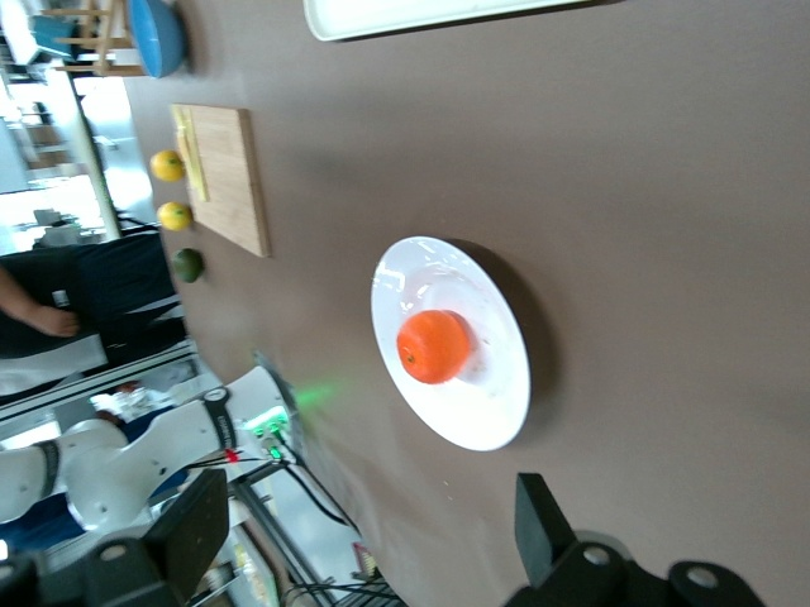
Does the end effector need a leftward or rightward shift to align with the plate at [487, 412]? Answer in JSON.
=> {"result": "right"}
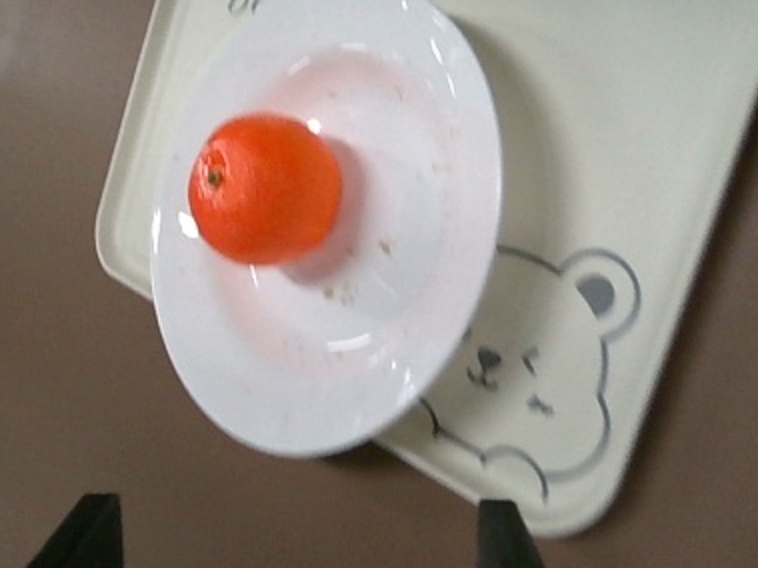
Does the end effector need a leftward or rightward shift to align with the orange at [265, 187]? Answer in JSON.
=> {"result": "left"}
